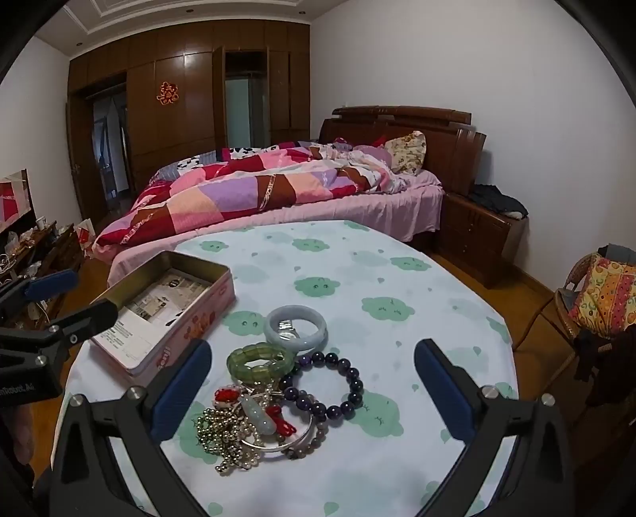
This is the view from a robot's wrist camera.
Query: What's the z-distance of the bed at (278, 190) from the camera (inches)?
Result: 41.1
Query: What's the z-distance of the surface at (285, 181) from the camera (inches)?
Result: 43.0
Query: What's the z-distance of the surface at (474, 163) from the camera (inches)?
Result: 49.0
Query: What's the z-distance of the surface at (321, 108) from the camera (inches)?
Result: 112.5
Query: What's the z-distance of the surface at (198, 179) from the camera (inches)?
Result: 42.1
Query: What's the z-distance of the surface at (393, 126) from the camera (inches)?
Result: 68.8
